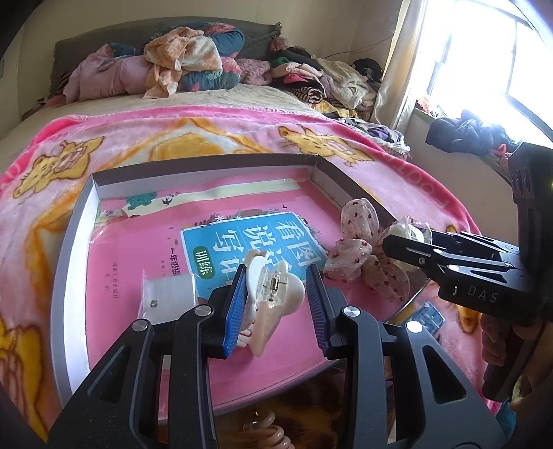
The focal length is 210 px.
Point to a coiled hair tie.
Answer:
(266, 435)

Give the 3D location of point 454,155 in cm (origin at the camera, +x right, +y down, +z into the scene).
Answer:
(130.6, -46.9, 109.7)

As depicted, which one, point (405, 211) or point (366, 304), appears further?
point (405, 211)

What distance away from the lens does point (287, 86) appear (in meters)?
1.352

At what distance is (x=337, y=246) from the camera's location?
0.181 metres

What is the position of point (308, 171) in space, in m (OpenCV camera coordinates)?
(0.047, -0.070, 0.304)

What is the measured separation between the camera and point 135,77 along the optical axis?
2.249 feet

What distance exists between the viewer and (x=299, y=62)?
1.310m

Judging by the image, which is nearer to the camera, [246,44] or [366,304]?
[366,304]

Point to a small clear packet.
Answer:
[169, 297]

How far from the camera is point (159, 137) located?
1.089 ft

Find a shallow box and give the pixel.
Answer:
[74,221]

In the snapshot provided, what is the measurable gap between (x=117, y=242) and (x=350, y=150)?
502mm

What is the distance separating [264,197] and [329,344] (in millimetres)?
202

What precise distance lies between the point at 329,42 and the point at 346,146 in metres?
2.204

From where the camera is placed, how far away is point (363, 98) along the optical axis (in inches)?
55.53

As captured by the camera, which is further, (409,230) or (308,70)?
(308,70)

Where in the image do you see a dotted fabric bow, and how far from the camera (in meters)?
(359, 248), 0.170 meters

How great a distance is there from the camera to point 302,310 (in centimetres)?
14.9

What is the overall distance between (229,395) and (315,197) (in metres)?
0.240

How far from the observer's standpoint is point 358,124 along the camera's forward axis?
136.5 centimetres
